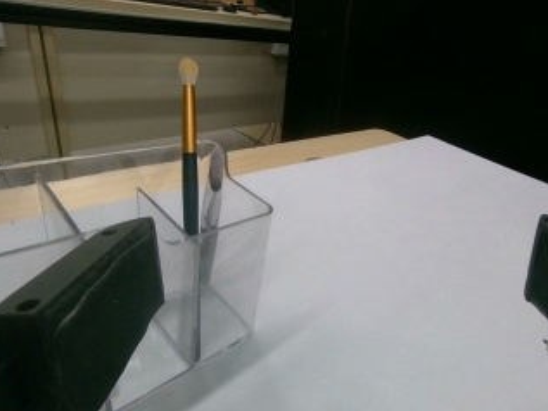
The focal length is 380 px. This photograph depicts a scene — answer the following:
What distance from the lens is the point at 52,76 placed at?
1243mm

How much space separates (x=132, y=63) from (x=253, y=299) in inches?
55.15

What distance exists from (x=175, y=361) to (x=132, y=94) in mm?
1433

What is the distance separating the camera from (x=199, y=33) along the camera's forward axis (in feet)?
3.560

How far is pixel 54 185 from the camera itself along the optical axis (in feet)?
0.559

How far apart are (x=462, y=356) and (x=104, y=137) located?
58.00 inches

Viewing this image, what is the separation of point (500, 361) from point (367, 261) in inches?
4.58

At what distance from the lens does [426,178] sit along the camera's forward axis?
0.479 meters

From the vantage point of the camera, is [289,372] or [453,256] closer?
[289,372]

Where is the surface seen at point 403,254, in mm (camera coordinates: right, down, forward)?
(115, 44, 322)

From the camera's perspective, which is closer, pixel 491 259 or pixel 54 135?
pixel 491 259

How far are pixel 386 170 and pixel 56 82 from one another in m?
1.195

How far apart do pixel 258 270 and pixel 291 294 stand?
0.071 m

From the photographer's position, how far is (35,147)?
4.237ft

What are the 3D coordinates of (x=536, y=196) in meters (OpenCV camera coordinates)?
(0.360, -0.013, 0.481)

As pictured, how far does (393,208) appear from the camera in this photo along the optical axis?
0.395m

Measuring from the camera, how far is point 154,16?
39.37 inches

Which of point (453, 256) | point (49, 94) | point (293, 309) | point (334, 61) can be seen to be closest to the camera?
point (293, 309)

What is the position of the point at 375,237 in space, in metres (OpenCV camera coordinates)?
(0.095, 0.030, 0.341)

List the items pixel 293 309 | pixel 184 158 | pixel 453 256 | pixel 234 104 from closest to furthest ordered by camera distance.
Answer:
1. pixel 184 158
2. pixel 293 309
3. pixel 453 256
4. pixel 234 104

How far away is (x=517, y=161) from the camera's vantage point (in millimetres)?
1085

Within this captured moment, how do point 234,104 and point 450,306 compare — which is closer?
point 450,306

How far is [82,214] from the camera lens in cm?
18.1
